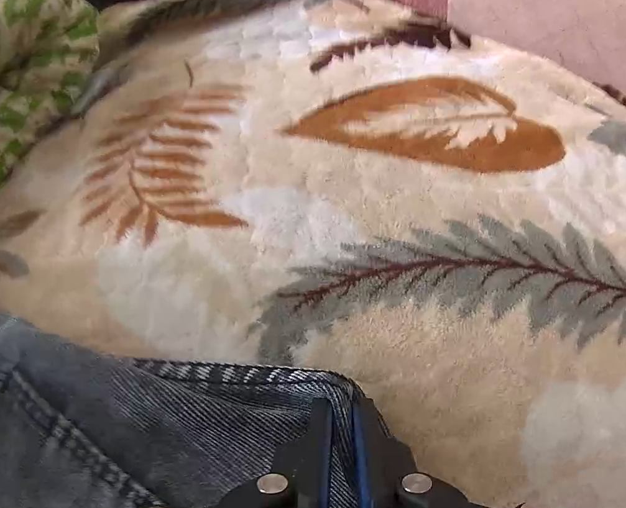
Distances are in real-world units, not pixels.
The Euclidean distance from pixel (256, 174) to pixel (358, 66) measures 6in.
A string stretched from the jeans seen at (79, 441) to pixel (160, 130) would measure 9in.
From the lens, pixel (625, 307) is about 5in away.
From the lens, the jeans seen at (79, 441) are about 4in away.
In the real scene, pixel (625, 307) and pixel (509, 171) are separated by 4in, point to point.
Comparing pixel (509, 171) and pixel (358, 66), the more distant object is pixel (358, 66).
